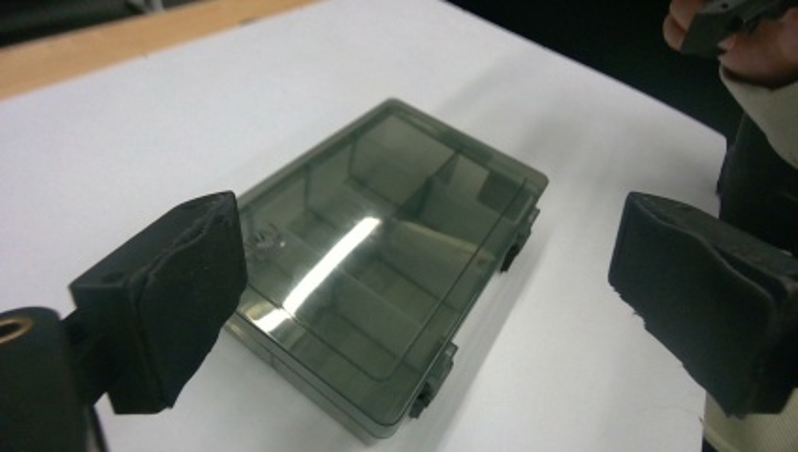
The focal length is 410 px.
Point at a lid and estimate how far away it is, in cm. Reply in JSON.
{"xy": [381, 225], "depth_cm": 24.6}
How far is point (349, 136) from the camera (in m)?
0.278
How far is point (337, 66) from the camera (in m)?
0.416
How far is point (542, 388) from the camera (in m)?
0.232
